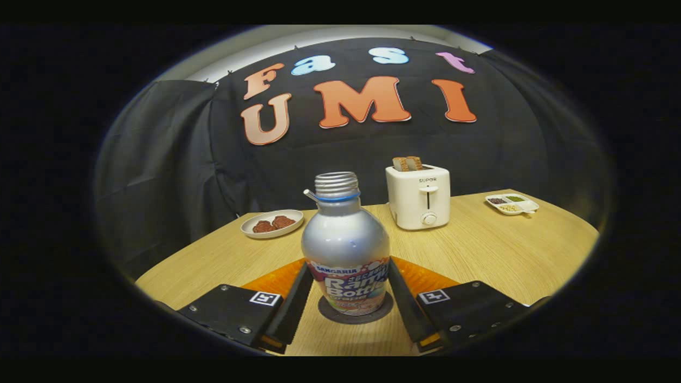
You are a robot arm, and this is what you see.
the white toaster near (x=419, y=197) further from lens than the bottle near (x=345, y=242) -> Yes
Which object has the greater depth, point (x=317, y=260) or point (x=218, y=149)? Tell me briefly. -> Point (x=218, y=149) sits farther back.
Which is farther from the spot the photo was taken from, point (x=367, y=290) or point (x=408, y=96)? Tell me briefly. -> Probably point (x=408, y=96).
